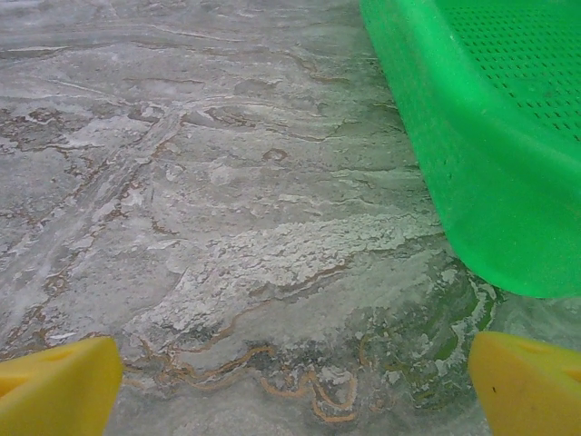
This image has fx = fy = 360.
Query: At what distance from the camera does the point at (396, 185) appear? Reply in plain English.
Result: The range from the camera to the point at (396, 185) is 20.2 cm.
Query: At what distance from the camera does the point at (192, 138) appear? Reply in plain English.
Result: The range from the camera to the point at (192, 138) is 23.3 cm.
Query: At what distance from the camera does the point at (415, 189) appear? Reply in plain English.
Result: The range from the camera to the point at (415, 189) is 20.0 cm.
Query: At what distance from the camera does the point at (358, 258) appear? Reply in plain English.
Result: The range from the camera to the point at (358, 258) is 17.4 cm.
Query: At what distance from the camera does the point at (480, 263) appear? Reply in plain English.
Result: The range from the camera to the point at (480, 263) is 14.7 cm.
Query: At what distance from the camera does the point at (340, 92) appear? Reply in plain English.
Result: The range from the camera to the point at (340, 92) is 26.0 cm.
